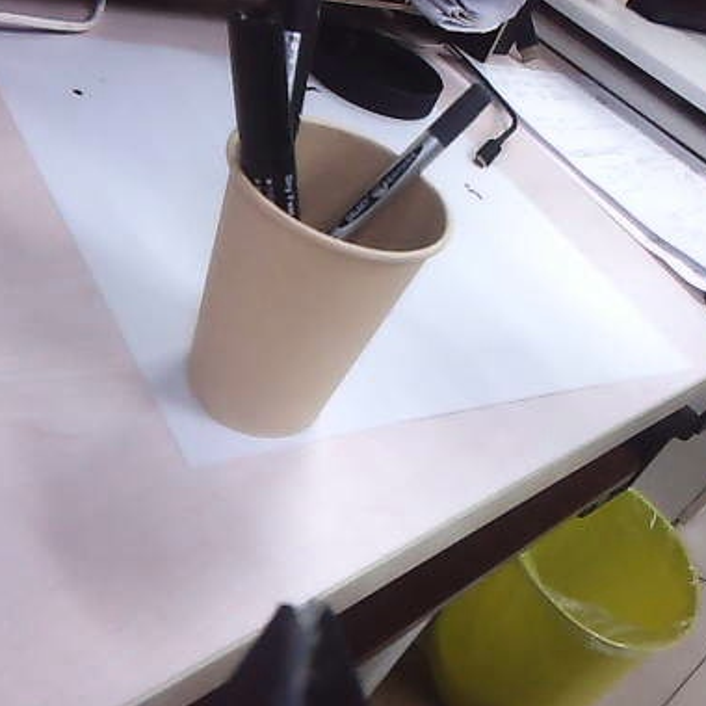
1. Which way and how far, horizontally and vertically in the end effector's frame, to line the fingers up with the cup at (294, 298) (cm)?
left by 2.1 cm; down by 4.1 cm
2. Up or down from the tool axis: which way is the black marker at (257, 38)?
up
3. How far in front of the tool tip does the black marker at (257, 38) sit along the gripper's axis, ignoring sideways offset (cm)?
16.4 cm
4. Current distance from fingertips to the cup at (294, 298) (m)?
0.158 m
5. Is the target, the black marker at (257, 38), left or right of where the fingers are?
left
